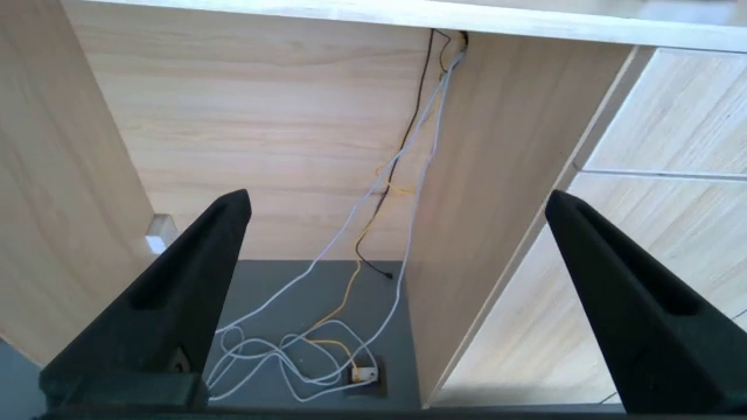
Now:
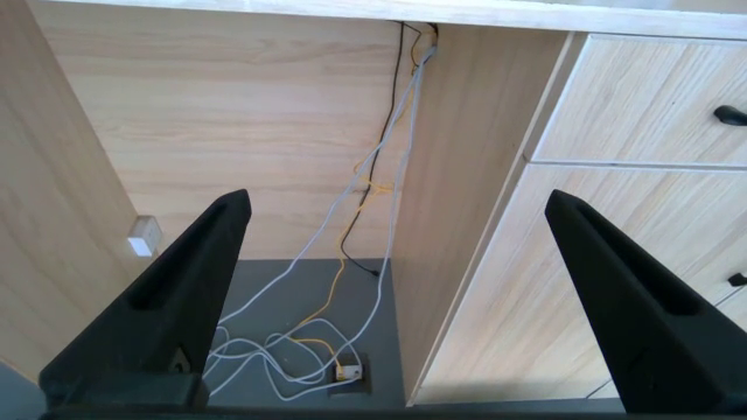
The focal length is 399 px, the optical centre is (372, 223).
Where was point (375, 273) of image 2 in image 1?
[389, 275]
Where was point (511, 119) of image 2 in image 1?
[560, 128]
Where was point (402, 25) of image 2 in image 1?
[432, 31]
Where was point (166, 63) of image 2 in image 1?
[194, 63]
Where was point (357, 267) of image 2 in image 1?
[372, 269]
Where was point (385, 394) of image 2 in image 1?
[400, 397]
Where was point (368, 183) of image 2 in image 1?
[387, 186]
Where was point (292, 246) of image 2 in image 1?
[309, 247]
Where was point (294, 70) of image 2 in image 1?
[321, 73]
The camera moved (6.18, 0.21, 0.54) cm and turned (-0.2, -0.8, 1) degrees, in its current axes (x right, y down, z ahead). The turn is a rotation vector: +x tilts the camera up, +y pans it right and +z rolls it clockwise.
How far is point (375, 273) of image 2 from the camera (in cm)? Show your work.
Same point in image 1: (389, 275)
Lens distortion: small
With the camera's turn undone = (389, 275) rotated by (0.2, 0.8, -1) degrees = (395, 273)
Parallax in x = 395 - 375 = 20 px
Pixels from centre = 395 - 372 = 23 px
Depth = (focal length * move right - pixels from centre * move ahead) / parallax = (399 * 6.18 - 23 * 0.54) / 20 = (2465.82 - 12.42) / 20 = 2453.4 / 20 = 122.7 cm
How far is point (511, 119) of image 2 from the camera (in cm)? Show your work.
Same point in image 1: (560, 128)
Lens distortion: small
With the camera's turn undone = (560, 128) rotated by (0.2, 0.8, -1) degrees = (565, 123)
Parallax in x = 565 - 511 = 54 px
Pixels from centre = 565 - 372 = 193 px
Depth = (focal length * move right - pixels from centre * move ahead) / parallax = (399 * 6.18 - 193 * 0.54) / 54 = (2465.82 - 104.22) / 54 = 2361.6 / 54 = 43.7 cm
